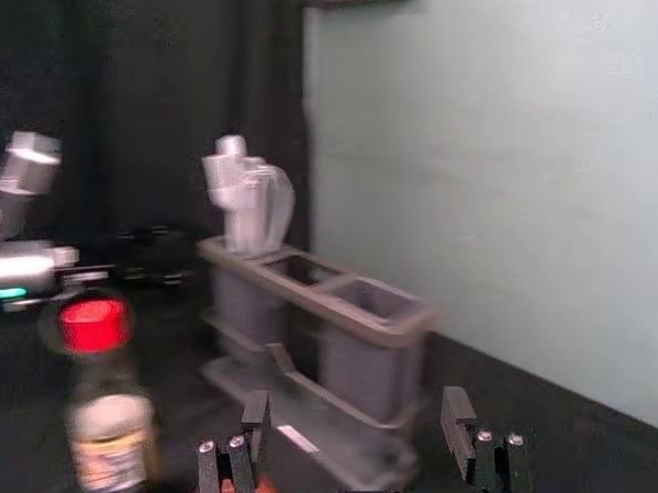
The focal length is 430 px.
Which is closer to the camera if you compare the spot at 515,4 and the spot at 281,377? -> The spot at 281,377
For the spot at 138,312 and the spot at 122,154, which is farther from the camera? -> The spot at 122,154
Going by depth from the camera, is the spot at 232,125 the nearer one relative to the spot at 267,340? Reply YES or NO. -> NO
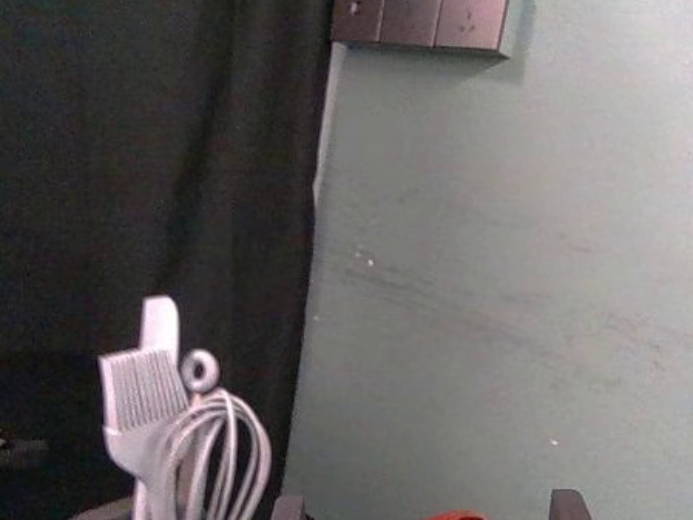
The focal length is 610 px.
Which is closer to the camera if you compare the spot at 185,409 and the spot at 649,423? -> The spot at 185,409
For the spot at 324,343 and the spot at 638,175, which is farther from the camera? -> The spot at 324,343
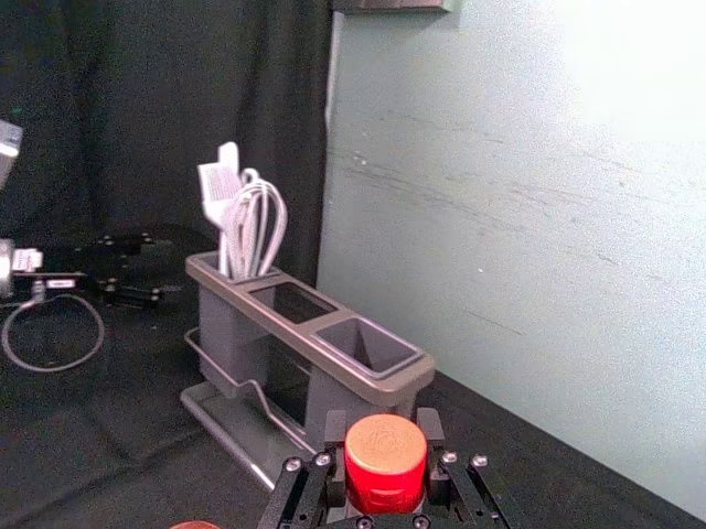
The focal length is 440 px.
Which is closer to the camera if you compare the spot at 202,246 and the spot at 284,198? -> The spot at 202,246
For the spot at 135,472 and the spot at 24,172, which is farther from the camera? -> The spot at 24,172
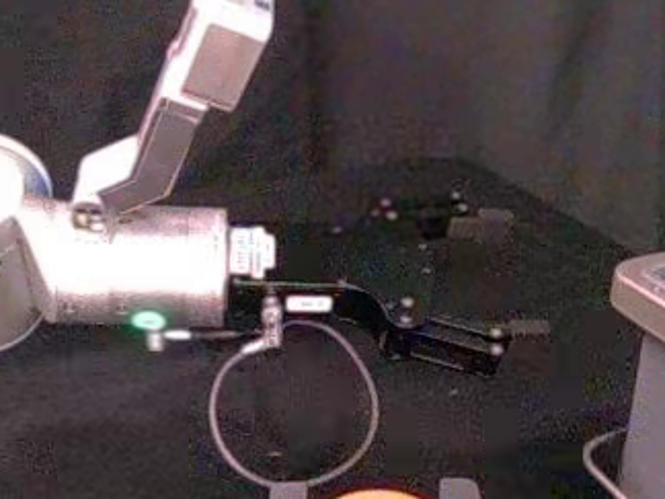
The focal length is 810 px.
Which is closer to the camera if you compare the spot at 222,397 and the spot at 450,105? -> The spot at 222,397
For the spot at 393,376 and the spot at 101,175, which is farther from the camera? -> The spot at 393,376
